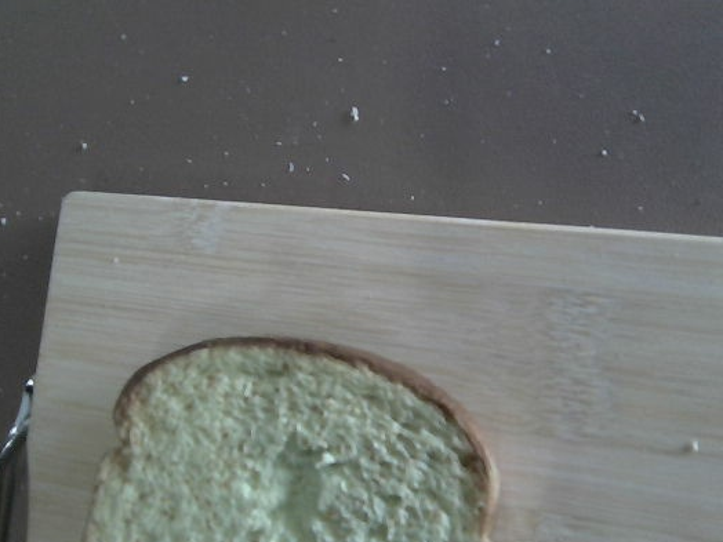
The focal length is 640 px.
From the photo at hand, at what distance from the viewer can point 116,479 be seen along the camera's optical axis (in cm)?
17.4

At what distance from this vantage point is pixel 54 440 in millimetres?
203

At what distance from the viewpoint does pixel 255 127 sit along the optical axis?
0.214 metres

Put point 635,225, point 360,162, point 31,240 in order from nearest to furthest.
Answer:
point 635,225
point 360,162
point 31,240

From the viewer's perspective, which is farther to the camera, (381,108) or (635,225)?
(381,108)

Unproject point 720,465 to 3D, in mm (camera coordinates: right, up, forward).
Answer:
(89, -48, 152)

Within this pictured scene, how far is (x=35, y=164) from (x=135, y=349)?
0.088 meters

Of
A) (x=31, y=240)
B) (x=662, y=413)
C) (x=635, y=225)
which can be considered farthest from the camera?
(x=31, y=240)

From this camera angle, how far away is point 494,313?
0.561 feet

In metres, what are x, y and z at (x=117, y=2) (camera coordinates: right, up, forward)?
(-0.087, 0.096, 0.235)

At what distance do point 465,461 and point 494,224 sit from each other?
0.064 metres

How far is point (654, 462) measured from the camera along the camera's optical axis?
0.156 meters

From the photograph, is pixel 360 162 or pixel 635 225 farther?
pixel 360 162

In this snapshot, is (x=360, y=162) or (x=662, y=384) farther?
(x=360, y=162)

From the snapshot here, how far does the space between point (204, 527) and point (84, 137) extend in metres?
0.144

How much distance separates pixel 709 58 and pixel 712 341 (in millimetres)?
81

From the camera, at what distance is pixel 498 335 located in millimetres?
170

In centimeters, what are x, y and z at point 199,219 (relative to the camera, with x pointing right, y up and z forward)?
(-4.9, 1.6, 19.8)

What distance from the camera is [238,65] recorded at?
0.219 metres

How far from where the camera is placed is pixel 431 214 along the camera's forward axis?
19.4 cm

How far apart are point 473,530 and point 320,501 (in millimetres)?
38

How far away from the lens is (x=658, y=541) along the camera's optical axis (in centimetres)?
15.5

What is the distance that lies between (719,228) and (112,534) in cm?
18.4
